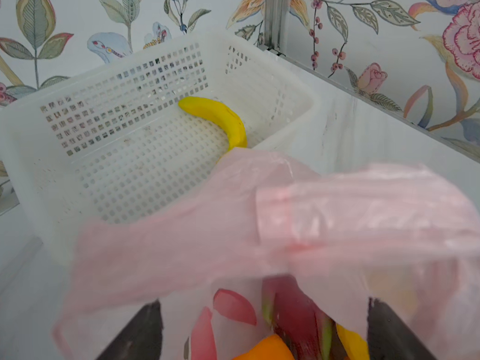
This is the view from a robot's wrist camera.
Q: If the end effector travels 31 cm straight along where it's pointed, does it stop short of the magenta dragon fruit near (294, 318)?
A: no
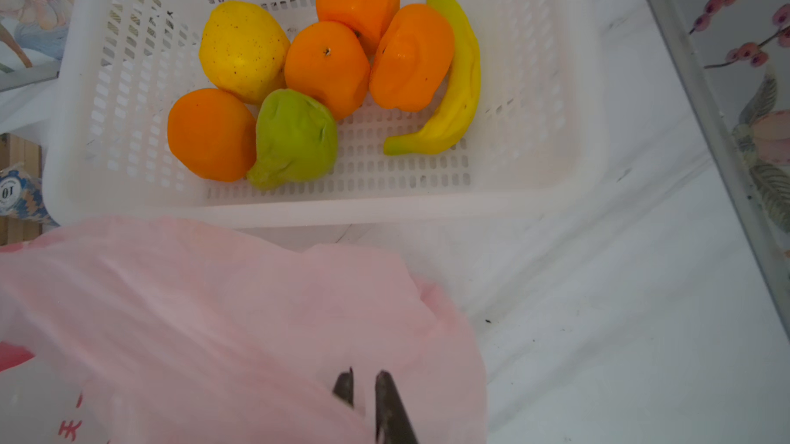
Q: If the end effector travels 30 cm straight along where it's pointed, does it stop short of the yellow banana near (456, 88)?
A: no
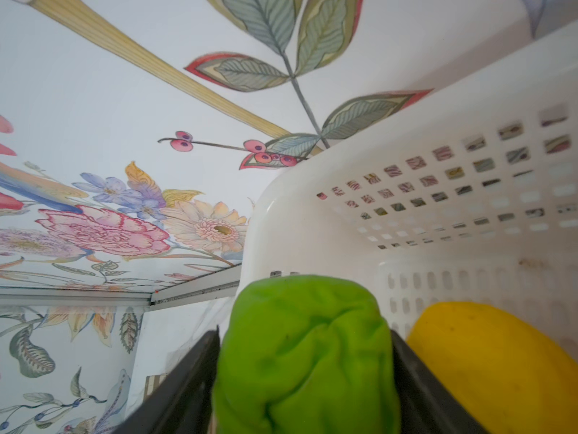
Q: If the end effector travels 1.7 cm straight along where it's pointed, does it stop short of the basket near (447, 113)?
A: yes
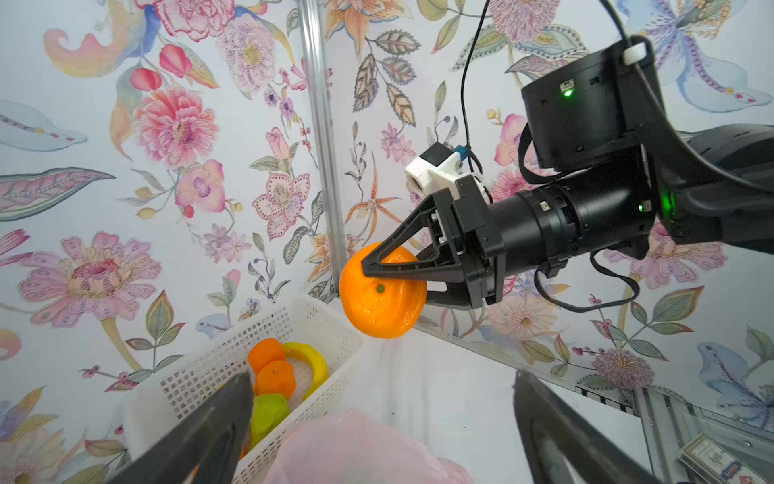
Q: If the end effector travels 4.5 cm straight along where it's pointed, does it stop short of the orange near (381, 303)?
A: yes
